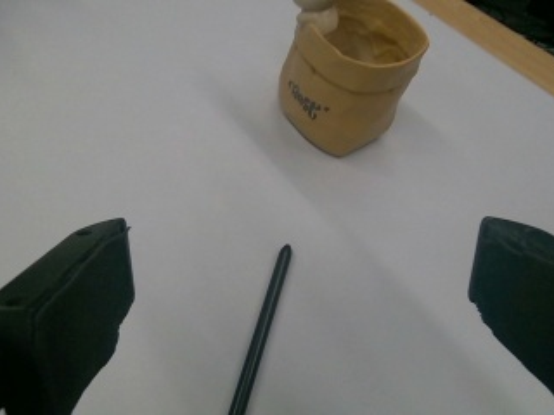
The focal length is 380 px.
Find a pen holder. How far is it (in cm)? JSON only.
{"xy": [348, 70], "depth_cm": 20.6}
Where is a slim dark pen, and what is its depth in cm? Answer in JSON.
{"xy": [244, 393], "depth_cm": 17.6}
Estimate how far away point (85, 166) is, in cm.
24.2
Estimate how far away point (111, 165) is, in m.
0.25
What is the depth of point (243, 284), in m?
0.21
